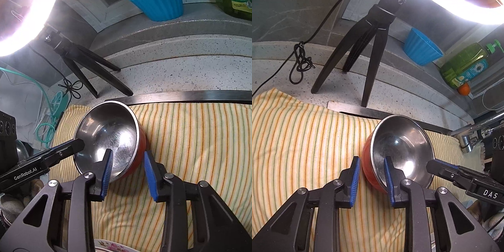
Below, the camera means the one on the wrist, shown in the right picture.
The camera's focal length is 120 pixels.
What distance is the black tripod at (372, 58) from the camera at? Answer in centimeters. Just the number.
14.9
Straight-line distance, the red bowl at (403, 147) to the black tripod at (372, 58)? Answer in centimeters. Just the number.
14.2
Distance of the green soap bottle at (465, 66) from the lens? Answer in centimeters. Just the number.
26.7
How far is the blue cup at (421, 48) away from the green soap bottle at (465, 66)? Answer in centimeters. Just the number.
18.1
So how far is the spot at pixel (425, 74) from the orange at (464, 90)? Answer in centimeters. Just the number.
24.2
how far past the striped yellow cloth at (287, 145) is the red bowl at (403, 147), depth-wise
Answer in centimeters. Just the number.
6.3
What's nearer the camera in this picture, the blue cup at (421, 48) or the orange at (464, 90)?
blue cup
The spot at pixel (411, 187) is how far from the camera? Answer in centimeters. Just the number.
7.3
